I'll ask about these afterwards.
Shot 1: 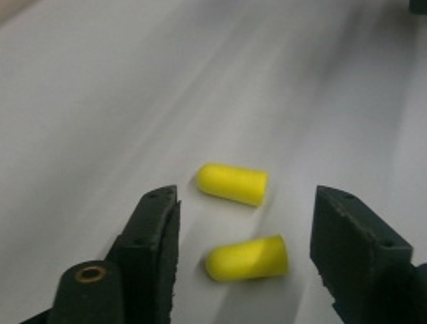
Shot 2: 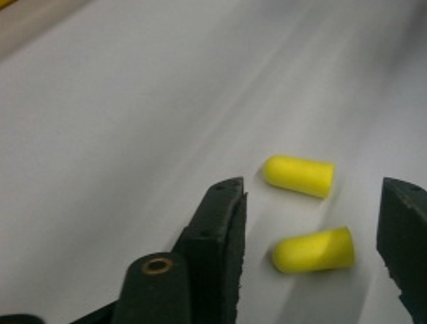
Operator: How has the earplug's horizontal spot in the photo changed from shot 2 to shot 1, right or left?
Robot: left
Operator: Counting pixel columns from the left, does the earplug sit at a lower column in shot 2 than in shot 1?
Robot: no
